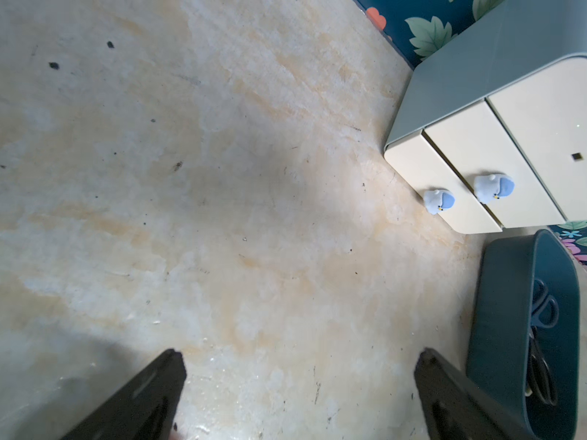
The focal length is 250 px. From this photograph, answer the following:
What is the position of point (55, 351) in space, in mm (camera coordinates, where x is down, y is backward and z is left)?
(70, -146, 135)

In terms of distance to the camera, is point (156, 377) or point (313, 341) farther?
point (313, 341)

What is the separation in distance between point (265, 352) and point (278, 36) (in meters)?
0.267

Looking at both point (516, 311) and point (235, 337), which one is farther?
point (516, 311)

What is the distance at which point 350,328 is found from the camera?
238 mm

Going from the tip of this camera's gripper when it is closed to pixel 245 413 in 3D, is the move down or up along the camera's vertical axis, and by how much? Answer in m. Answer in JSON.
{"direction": "down", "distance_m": 0.086}

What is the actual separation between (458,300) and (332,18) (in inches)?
14.22

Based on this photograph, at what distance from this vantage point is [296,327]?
21.3 cm

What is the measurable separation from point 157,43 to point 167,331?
0.195 m

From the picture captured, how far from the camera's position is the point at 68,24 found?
0.166 meters

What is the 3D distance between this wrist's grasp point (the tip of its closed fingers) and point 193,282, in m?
0.116

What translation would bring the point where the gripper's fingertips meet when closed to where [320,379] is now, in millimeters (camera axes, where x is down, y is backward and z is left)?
(82, -122, -19)

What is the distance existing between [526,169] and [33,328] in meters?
0.372

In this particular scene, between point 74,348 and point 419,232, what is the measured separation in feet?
1.065

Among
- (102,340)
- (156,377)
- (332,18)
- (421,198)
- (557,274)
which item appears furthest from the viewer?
(557,274)

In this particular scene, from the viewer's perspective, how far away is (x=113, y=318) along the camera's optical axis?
0.522 ft

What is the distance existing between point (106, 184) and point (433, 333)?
0.352 m

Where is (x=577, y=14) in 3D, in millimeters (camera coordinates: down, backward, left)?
(-125, -152, -185)

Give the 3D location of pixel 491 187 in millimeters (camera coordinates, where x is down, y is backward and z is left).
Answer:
(-29, -226, -190)

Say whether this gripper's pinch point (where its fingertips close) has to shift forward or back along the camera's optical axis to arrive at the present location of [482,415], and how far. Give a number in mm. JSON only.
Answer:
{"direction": "back", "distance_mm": 33}

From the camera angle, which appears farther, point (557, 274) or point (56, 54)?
point (557, 274)

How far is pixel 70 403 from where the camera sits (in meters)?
0.146

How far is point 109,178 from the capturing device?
0.546 ft

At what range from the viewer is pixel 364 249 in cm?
25.6

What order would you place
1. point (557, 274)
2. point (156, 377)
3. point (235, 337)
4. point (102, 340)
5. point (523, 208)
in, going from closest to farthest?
1. point (156, 377)
2. point (102, 340)
3. point (235, 337)
4. point (523, 208)
5. point (557, 274)

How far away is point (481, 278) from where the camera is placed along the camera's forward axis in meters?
0.331

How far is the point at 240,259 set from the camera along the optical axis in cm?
19.8
